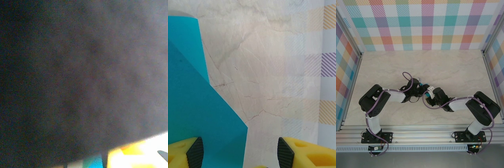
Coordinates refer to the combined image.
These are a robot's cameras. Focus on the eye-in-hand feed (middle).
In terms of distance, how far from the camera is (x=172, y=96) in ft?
0.27

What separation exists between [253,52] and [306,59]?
0.24 m

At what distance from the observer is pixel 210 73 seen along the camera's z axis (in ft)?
0.41

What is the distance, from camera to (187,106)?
0.09m

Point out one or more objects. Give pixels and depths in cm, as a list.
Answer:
- teal paper sheet [169, 90]: 8.3 cm

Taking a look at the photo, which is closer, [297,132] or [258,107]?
[258,107]

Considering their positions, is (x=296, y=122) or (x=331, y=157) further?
(x=296, y=122)

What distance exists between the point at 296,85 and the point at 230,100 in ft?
0.67

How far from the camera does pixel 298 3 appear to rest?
30.9cm

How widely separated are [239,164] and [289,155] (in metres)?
0.06

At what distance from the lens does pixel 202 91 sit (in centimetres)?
9.3

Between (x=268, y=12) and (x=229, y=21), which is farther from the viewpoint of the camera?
(x=268, y=12)

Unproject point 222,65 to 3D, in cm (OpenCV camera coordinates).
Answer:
(-2.6, -1.7, 13.6)

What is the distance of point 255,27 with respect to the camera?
179 mm

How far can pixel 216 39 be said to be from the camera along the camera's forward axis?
129mm

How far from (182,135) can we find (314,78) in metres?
0.43

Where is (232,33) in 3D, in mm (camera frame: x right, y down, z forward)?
(-18, -48, 146)

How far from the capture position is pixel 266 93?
0.687 feet
